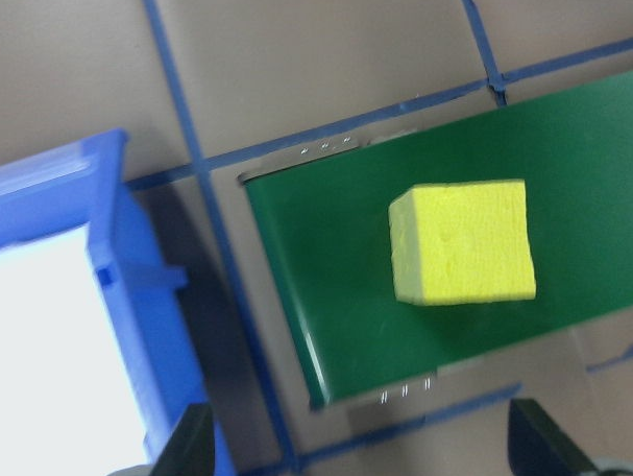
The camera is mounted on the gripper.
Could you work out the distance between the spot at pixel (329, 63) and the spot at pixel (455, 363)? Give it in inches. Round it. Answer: 9 in
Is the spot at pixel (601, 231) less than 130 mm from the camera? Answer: nope
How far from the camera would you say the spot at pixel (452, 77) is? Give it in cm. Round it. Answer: 37 cm
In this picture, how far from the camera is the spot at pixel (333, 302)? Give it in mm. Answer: 292 mm
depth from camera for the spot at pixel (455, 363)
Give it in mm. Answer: 291 mm
